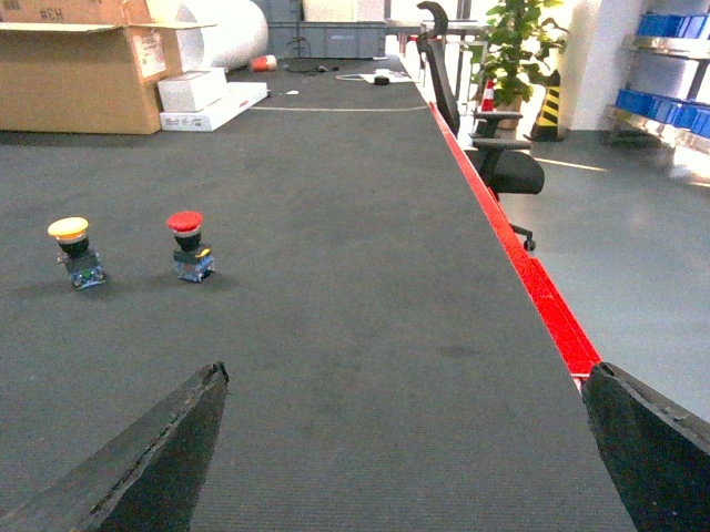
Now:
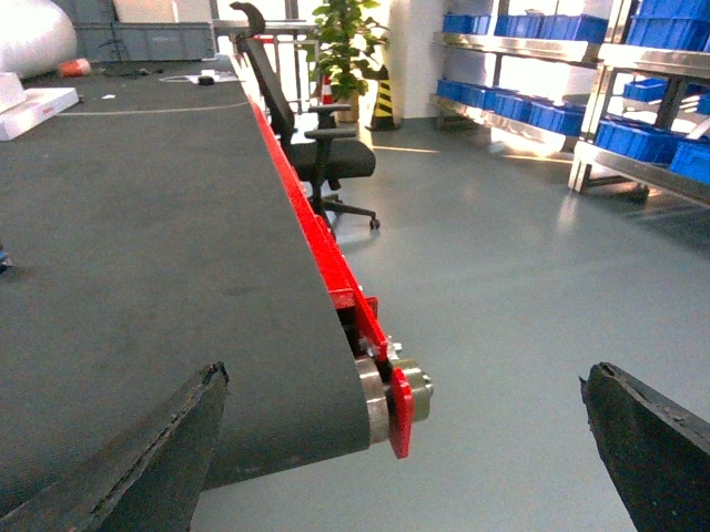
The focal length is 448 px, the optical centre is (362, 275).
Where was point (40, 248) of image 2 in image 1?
[239, 255]
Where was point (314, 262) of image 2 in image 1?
[542, 324]
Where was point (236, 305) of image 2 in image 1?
[455, 371]
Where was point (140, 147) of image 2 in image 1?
[325, 149]
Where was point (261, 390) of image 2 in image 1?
[507, 519]
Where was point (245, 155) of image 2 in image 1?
[434, 168]
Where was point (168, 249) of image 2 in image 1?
[365, 277]
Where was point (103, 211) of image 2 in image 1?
[295, 217]
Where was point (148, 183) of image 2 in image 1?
[336, 190]
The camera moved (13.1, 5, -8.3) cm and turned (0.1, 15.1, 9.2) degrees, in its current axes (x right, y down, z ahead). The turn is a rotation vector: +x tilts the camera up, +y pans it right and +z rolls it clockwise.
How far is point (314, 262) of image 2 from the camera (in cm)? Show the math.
Match in image 1: (542, 324)
Lens distortion: small
With the camera's turn undone = (542, 324) rotated by (-0.1, -15.1, -9.2) degrees = (421, 303)
Shift in x = 421 - 314 = 107 px
Pixels from centre = 421 - 362 = 59 px
Depth = (focal length * move right - pixels from centre * move ahead) / shift = (448 * 13.1 - 59 * (-8.3)) / 107 = (5868.8 - (-489.7)) / 107 = 6358.5 / 107 = 59.4 cm
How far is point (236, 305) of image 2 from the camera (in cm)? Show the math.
Match in image 1: (455, 371)
Lens distortion: small
With the camera's turn undone = (455, 371) rotated by (-0.1, -15.1, -9.2) degrees = (350, 363)
Shift in x = 350 - 236 = 114 px
Pixels from centre = 350 - 362 = -12 px
Depth = (focal length * move right - pixels from centre * move ahead) / shift = (448 * 13.1 - (-12) * (-8.3)) / 114 = (5868.8 - 99.6) / 114 = 5769.2 / 114 = 50.6 cm
